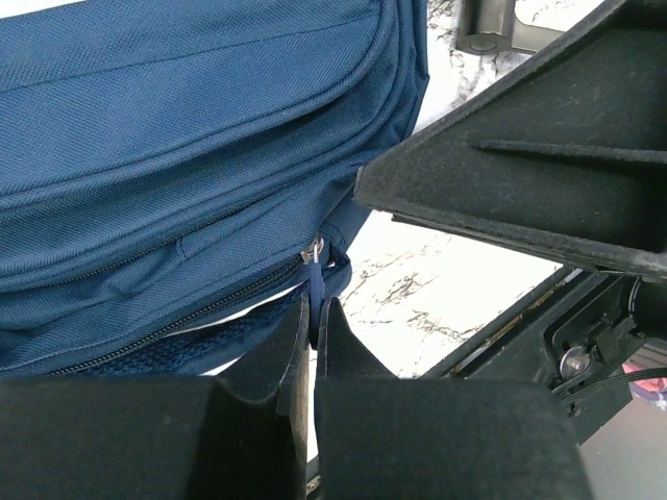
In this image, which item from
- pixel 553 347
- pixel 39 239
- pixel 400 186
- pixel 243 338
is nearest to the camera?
pixel 400 186

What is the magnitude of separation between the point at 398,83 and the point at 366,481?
0.583ft

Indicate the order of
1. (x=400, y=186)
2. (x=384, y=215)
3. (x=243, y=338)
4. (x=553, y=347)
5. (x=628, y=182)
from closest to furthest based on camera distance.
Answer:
(x=628, y=182) < (x=400, y=186) < (x=243, y=338) < (x=384, y=215) < (x=553, y=347)

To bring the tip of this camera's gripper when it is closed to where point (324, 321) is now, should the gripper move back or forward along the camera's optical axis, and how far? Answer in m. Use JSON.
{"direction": "back", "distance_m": 0.032}

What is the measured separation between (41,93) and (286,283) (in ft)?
0.41

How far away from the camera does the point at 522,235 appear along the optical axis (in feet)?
0.32

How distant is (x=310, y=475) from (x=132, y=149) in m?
0.12

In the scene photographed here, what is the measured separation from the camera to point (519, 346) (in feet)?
1.00

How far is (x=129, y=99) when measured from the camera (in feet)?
0.46

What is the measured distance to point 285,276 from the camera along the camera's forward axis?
0.670ft

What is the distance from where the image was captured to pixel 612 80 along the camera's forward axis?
9.8cm

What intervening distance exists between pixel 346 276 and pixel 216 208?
0.08 meters

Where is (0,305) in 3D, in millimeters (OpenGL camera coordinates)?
(-135, -20, -162)

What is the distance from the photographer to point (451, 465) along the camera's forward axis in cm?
2.9

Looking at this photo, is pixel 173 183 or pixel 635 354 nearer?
pixel 173 183

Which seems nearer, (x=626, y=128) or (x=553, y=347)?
(x=626, y=128)

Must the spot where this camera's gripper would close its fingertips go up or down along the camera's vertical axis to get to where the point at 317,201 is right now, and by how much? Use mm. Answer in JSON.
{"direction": "up", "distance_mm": 43}

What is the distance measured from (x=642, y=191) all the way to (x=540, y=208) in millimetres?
22

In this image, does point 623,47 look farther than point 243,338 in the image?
No

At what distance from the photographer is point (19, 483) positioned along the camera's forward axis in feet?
0.09

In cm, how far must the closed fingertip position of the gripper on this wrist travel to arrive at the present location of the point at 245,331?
8.3

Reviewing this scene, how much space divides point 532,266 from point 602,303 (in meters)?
0.08

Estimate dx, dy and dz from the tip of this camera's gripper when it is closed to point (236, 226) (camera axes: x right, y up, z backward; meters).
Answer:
(-0.037, 0.031, -0.028)

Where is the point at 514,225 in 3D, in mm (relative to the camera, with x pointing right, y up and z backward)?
(43, 7, -100)

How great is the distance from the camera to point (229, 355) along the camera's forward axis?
0.706ft

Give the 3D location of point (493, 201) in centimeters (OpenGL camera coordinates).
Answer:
(4.1, 1.4, -10.8)

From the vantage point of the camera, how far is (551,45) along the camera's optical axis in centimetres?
9.9
